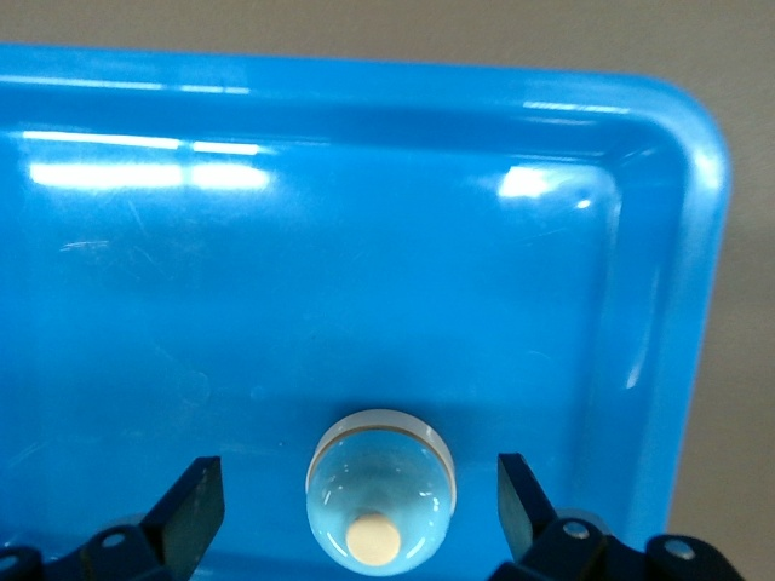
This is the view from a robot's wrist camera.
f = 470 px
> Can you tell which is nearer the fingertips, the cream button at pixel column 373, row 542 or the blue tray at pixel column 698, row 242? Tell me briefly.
Go with the cream button.
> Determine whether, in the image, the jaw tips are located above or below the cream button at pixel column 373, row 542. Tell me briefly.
The jaw tips appear above the cream button at pixel column 373, row 542 in the image.
